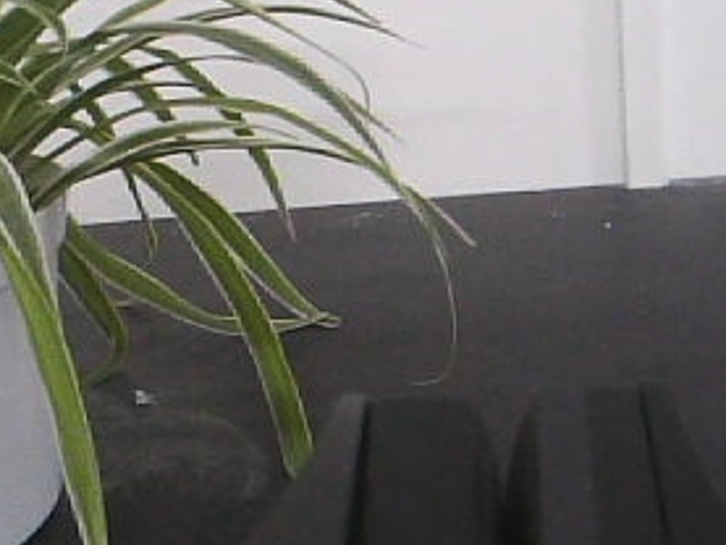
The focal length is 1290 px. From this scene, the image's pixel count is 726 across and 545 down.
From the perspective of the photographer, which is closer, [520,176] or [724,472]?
[724,472]

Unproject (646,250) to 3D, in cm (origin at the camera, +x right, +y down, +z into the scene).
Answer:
(16.4, -1.2, 74.0)

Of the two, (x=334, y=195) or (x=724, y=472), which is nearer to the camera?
(x=724, y=472)

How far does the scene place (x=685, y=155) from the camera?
2.812ft

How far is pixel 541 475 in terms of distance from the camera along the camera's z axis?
100mm

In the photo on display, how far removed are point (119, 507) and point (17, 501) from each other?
0.142 feet

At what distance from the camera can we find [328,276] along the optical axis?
752mm

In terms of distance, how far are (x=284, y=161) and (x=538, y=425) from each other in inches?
30.20

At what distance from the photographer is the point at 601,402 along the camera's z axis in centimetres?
11.0

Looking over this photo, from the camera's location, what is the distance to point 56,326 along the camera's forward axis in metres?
0.356

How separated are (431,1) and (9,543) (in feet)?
1.499

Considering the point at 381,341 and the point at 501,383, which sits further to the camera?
the point at 381,341

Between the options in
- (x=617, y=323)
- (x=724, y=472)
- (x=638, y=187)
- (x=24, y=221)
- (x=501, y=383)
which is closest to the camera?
(x=24, y=221)

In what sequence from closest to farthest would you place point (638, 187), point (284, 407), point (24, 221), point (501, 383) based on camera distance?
point (24, 221) < point (284, 407) < point (501, 383) < point (638, 187)

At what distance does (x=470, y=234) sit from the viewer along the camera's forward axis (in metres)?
0.793

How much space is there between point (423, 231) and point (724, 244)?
0.186m

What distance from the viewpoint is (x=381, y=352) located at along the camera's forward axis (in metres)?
0.646

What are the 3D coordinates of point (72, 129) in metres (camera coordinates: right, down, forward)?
(-0.118, -0.059, 0.543)

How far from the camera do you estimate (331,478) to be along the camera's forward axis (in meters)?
0.104

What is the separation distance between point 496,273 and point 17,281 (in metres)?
0.397

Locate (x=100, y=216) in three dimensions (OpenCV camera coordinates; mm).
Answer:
(-175, -39, 894)

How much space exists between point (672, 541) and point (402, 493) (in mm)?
22

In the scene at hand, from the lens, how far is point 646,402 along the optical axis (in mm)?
110
